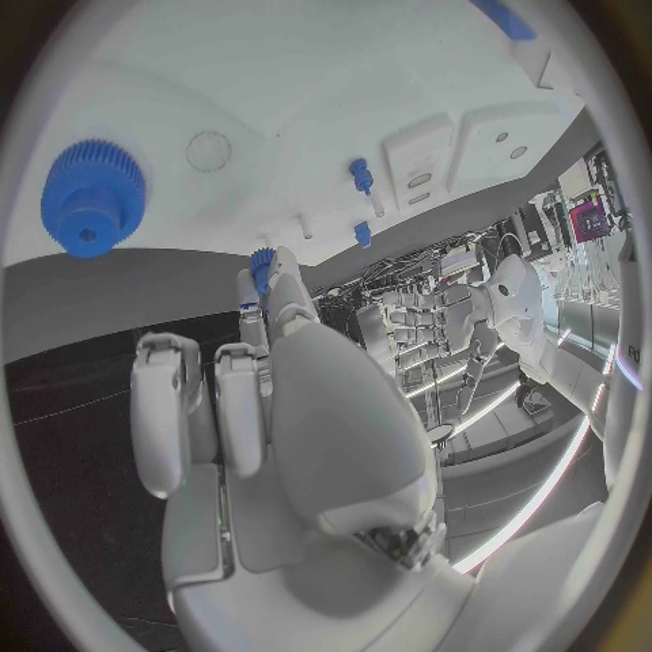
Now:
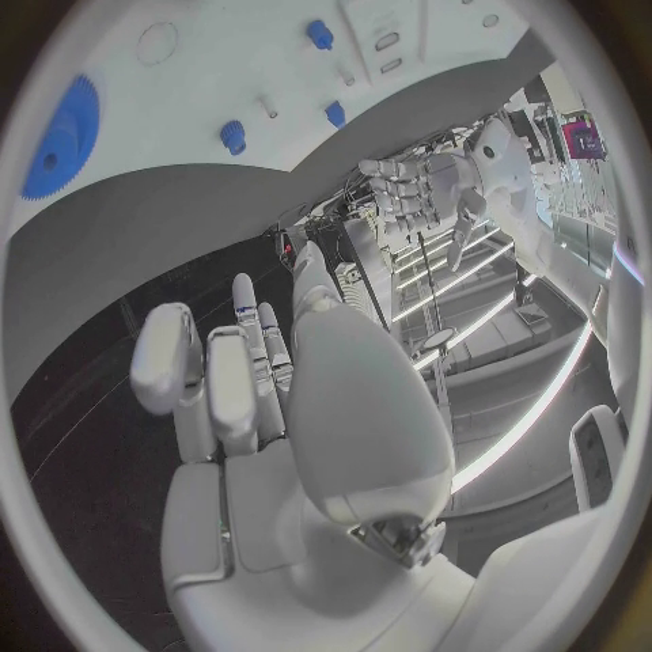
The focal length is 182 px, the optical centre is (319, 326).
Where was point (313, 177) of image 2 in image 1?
[333, 270]
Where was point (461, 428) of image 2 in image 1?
[454, 522]
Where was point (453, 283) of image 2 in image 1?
[456, 371]
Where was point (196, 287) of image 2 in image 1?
[207, 334]
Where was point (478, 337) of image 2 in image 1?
[479, 428]
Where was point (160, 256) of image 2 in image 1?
[183, 308]
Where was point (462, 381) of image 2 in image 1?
[459, 472]
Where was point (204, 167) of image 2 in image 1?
[238, 256]
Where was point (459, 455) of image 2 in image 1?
[451, 548]
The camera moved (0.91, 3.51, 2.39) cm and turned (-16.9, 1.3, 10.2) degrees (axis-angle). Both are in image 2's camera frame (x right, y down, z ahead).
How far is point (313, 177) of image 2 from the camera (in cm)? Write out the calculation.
In image 1: (333, 270)
Lens distortion: too large to triangulate
Depth ≈ 35.5 cm
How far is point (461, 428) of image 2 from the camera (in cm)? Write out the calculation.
In image 1: (454, 522)
Lens distortion: too large to triangulate
Depth ≈ 223.1 cm
